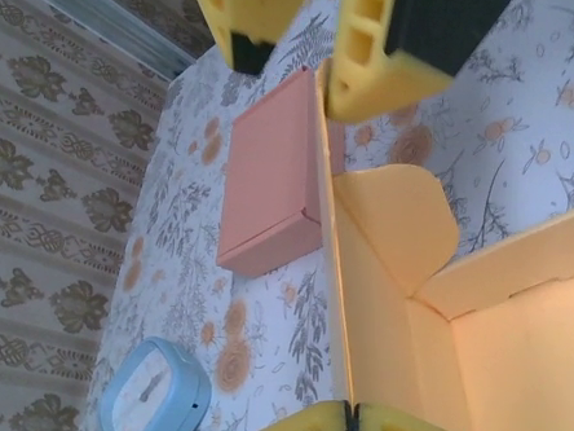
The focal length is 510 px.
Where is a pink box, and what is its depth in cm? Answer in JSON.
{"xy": [270, 225], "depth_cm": 37.1}
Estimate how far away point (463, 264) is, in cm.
23.5
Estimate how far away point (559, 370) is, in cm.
22.8
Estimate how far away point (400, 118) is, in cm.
38.4
